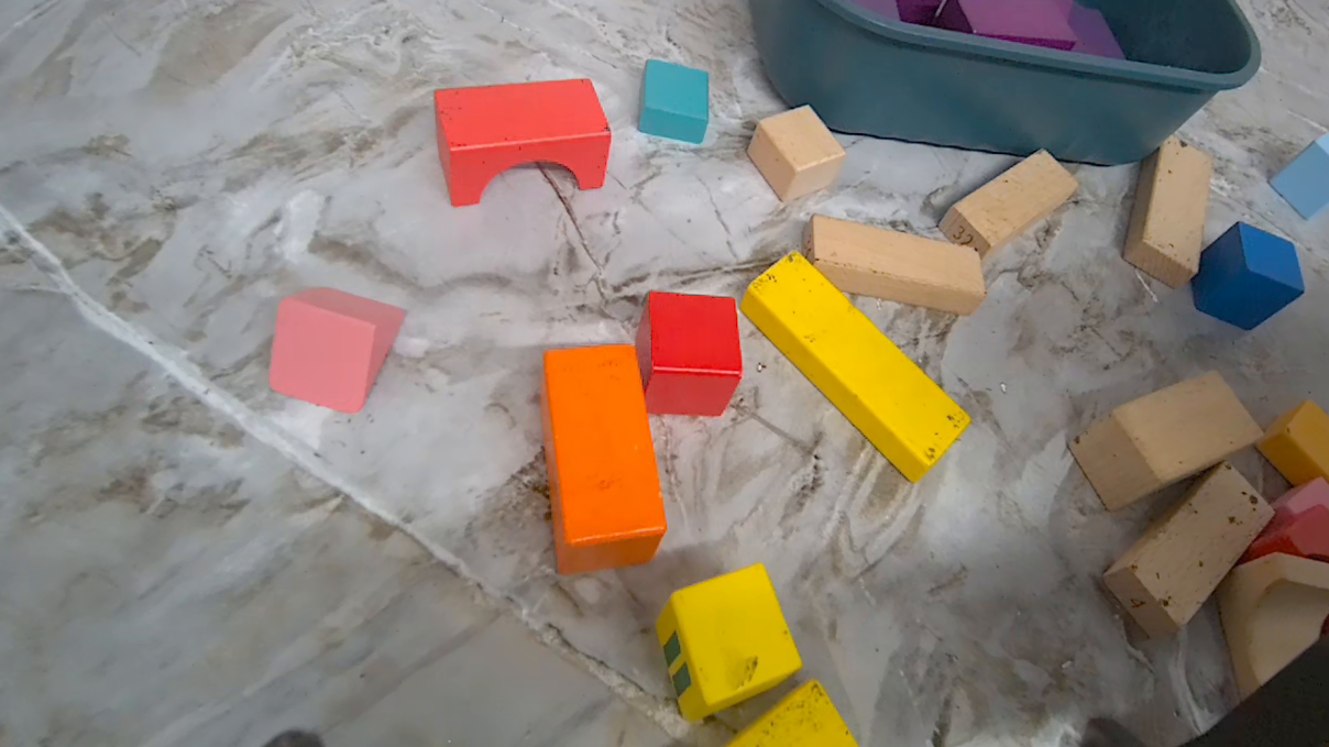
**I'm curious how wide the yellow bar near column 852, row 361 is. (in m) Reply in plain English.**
The real width of the yellow bar near column 852, row 361 is roughly 0.031 m.

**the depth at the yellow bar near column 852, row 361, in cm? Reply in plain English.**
From where the picture was taken, the yellow bar near column 852, row 361 is about 26.3 cm away.

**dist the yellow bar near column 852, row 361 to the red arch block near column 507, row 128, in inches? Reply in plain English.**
Straight-line distance, the yellow bar near column 852, row 361 to the red arch block near column 507, row 128: 5.6 in.

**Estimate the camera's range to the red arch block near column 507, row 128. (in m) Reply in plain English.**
Along the camera's viewing axis, the red arch block near column 507, row 128 is 0.259 m out.

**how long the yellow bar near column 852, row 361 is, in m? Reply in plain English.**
Measured along its longest side, the yellow bar near column 852, row 361 is about 0.086 m.

